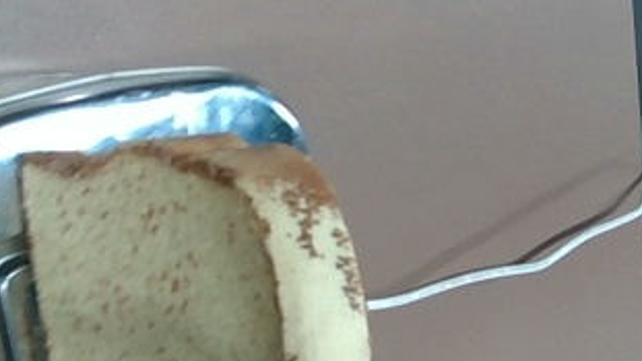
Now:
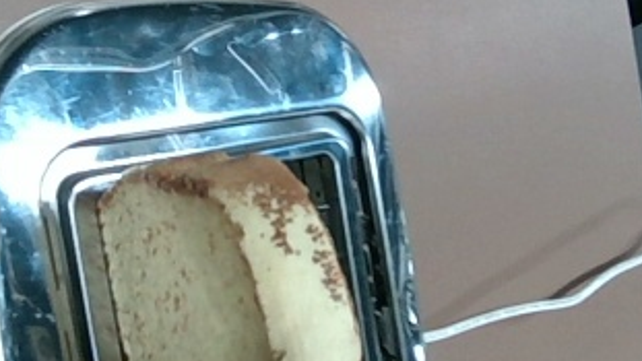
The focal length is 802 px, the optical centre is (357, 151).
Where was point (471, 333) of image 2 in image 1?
[431, 299]
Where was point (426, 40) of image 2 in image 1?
[407, 14]
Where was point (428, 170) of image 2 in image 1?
[402, 143]
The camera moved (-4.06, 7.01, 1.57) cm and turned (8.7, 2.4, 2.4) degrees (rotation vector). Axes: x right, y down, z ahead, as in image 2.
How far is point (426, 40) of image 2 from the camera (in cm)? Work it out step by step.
Same point in image 1: (407, 14)
Lens distortion: small
With the camera's turn undone = (407, 14) rotated by (-8.7, -2.4, -2.4) degrees = (370, 136)
Shift in y = 136 - 40 = 96 px
Pixels from centre = 136 - 151 = -15 px
Depth = (focal length * move down - pixels from centre * move ahead) / shift = (802 * 7.01 - (-15) * 1.57) / 96 = (5622.02 - (-23.55)) / 96 = 5645.57 / 96 = 58.8 cm
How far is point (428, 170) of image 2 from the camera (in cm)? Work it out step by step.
Same point in image 1: (402, 143)
Lens distortion: small
With the camera's turn undone = (402, 143) rotated by (-8.7, -2.4, -2.4) degrees = (371, 264)
Shift in y = 264 - 170 = 94 px
Pixels from centre = 264 - 151 = 113 px
Depth = (focal length * move down - pixels from centre * move ahead) / shift = (802 * 7.01 - 113 * 1.57) / 94 = (5622.02 - 177.41) / 94 = 5444.61 / 94 = 57.9 cm
